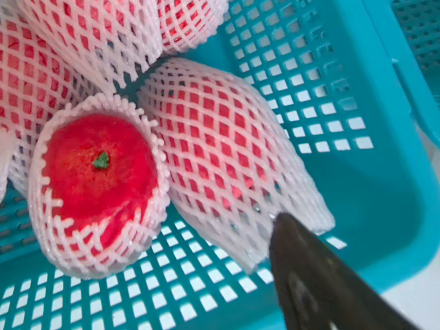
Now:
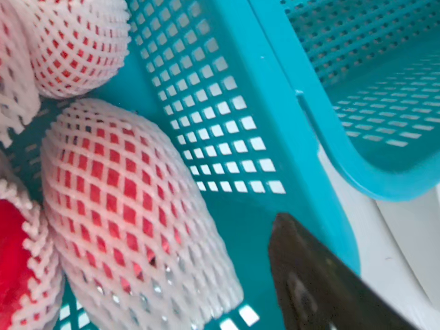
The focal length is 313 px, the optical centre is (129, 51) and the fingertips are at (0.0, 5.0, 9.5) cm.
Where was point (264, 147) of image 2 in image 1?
[355, 106]
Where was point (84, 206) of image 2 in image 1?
[187, 142]
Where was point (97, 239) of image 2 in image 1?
[199, 168]
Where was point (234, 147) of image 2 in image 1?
[320, 110]
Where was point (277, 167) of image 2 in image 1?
[367, 124]
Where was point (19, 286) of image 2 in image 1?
[149, 182]
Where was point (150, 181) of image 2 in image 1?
[243, 123]
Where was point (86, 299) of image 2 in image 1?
[189, 218]
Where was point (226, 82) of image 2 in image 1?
[322, 49]
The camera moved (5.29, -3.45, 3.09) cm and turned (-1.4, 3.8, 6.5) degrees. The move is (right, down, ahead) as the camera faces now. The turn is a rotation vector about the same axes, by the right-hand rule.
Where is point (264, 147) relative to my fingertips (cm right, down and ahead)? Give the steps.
In image 1: (355, 106)
Lens distortion: small
Without the rotation = (355, 106) rotated by (1.4, -3.8, -6.5) degrees = (328, 72)
Shift in y = 72 - 147 = -75 px
Pixels from centre = 72 - 51 = 21 px
Depth = (focal length * move down - pixels from centre * move ahead) / shift = (313 * (-3.45) - 21 * 3.09) / (-75) = (-1079.85 - 64.89) / (-75) = -1144.74 / (-75) = 15.3 cm
Right of the camera ~ 6.5 cm
Down from the camera ~ 4.4 cm
From the fingertips = (right, down, depth) - fingertips = (6.5, 4.4, 15.3) - (0.0, 5.0, 9.5) = (6.5, -0.6, 5.8) cm
If I closed now, would that point be between the fingertips? no
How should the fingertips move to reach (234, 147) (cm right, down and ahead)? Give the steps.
In image 1: (320, 110)
Lens distortion: small
Without the rotation = (320, 110) rotated by (1.4, -3.8, -6.5) degrees = (297, 80)
Shift in y = 80 - 147 = -67 px
Pixels from centre = 80 - 51 = 29 px
Depth = (focal length * move down - pixels from centre * move ahead) / shift = (313 * (-3.45) - 29 * 3.09) / (-67) = (-1079.85 - 89.61) / (-67) = -1169.46 / (-67) = 17.5 cm
Right of the camera ~ 5.9 cm
Down from the camera ~ 5.0 cm
From the fingertips = (right, down, depth) - fingertips = (5.9, 5.0, 17.5) - (0.0, 5.0, 9.5) = (5.9, 0.0, 8.0) cm
If I closed now, would that point be between the fingertips? no
